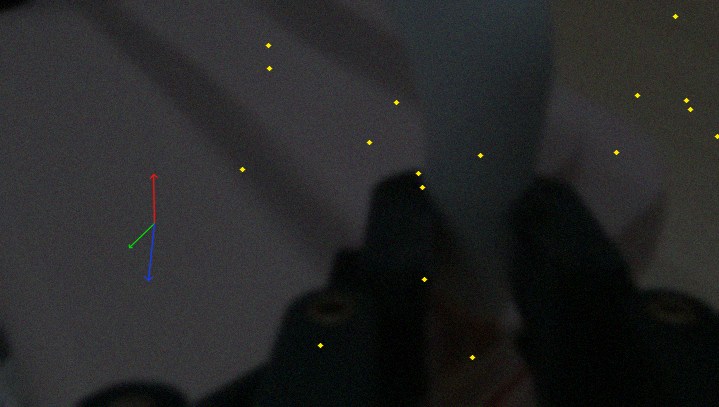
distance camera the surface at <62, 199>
The camera is 14.7 cm from the surface at <62, 199>.
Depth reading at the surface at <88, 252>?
12.8 cm.
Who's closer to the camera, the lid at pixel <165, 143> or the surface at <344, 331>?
The surface at <344, 331>.
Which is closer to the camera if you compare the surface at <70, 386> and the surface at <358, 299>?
The surface at <358, 299> is the nearer one.
